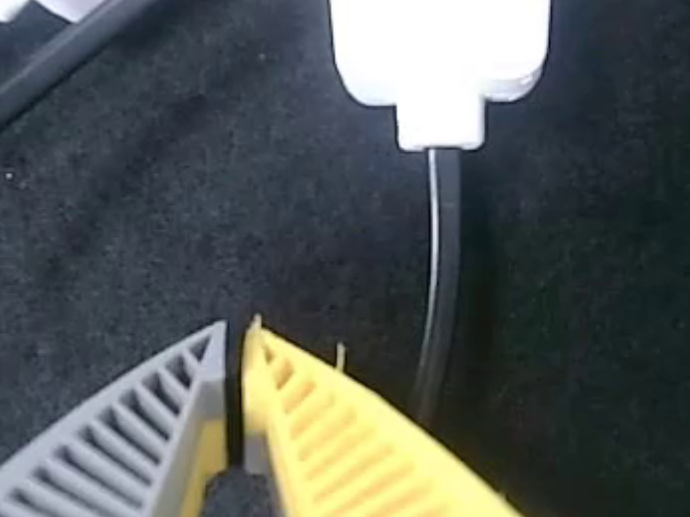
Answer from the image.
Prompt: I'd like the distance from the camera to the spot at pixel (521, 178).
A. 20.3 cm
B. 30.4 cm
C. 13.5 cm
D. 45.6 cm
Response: C

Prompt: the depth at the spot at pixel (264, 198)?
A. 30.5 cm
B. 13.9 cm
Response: B

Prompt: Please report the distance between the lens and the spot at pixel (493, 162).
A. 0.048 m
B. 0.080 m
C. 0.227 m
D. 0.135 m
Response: D

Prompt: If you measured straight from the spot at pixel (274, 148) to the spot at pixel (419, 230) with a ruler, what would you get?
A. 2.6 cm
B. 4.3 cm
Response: A

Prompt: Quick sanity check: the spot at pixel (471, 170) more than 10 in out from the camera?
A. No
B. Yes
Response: A

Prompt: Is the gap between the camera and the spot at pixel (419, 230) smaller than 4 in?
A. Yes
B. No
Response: B

